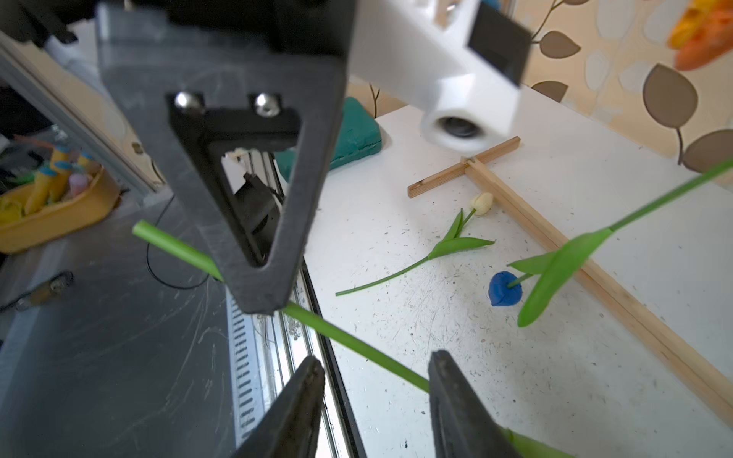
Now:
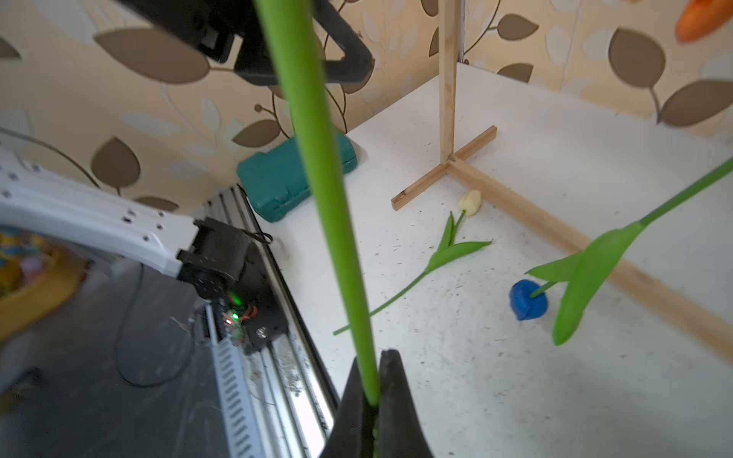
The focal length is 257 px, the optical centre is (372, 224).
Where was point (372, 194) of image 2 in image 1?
[390, 179]
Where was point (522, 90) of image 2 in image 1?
[553, 108]
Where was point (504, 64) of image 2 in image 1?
[540, 79]
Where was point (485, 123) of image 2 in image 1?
[510, 133]
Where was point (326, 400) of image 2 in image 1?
[320, 349]
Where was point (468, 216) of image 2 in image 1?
[477, 215]
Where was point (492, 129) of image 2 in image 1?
[516, 139]
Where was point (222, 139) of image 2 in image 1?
hidden
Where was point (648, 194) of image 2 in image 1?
[652, 228]
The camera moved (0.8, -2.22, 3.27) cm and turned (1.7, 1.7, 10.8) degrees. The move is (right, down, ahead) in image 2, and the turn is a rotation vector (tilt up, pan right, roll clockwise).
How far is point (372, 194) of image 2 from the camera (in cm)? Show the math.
Same point in image 1: (390, 179)
Lens distortion: small
With the camera's turn undone = (390, 179) rotated by (-1.7, -1.7, -10.8) degrees = (374, 185)
Shift in y = 185 - 194 = -9 px, too small to triangulate
Estimated depth: about 53.2 cm
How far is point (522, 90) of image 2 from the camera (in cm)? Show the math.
Same point in image 1: (553, 108)
Lens distortion: small, but non-square pixels can throw off triangulation
Estimated depth: about 61.5 cm
